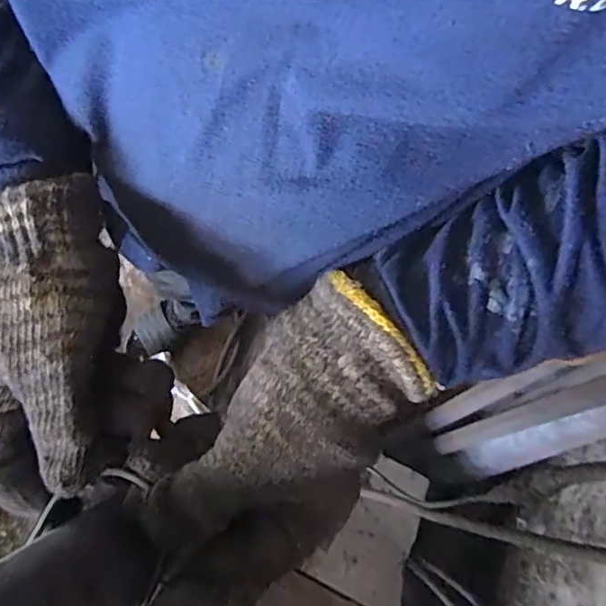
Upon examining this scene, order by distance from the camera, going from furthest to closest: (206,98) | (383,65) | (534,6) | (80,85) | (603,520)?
(603,520)
(80,85)
(206,98)
(383,65)
(534,6)

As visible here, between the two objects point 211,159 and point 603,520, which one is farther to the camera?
point 603,520

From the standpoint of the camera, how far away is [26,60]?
260 millimetres

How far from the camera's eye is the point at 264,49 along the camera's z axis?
0.211 m

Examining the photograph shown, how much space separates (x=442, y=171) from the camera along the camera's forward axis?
0.803 ft

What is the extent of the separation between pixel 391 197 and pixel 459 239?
4.6cm

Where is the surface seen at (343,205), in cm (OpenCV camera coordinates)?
(1.7, -4.4, 25.1)

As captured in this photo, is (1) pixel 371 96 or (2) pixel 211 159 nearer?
(1) pixel 371 96

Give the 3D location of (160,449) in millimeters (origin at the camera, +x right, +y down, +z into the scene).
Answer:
(-72, 71, 283)

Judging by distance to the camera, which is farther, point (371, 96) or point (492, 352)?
point (492, 352)

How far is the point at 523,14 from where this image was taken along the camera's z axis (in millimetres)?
157

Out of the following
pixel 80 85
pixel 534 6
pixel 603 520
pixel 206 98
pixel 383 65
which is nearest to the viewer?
pixel 534 6

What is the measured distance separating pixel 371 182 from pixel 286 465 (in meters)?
0.126

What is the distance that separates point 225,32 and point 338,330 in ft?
0.448

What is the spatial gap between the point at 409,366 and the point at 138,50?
0.598ft

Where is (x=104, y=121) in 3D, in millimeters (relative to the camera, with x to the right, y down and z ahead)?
(-100, -92, 263)

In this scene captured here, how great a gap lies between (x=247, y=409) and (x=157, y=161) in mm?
122

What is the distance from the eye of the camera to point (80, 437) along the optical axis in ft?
0.848

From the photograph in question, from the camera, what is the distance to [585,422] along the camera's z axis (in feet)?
2.660

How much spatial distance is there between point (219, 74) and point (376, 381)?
0.147 m

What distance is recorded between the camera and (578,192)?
0.267 m

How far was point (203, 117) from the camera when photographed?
0.758 feet

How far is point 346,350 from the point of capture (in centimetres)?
25.5
